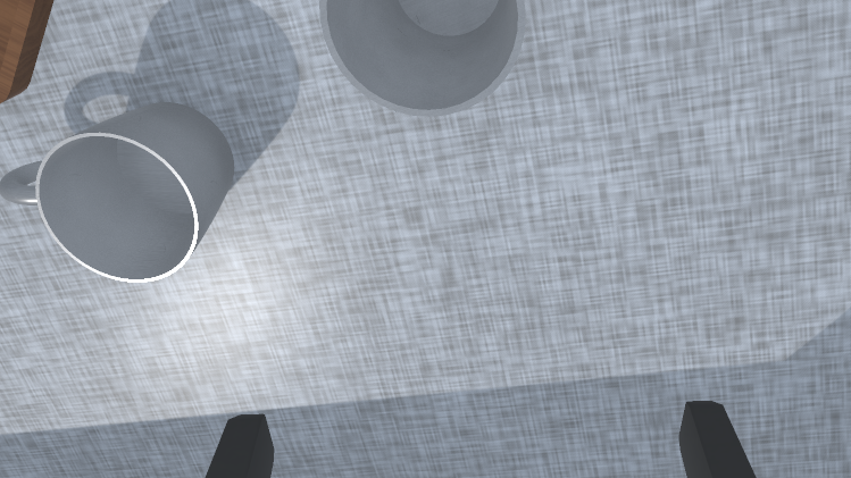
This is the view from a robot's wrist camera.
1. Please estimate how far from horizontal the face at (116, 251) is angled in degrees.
85°
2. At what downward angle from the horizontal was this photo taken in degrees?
60°
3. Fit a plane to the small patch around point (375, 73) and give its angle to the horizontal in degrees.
81°
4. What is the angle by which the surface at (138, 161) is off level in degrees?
0°
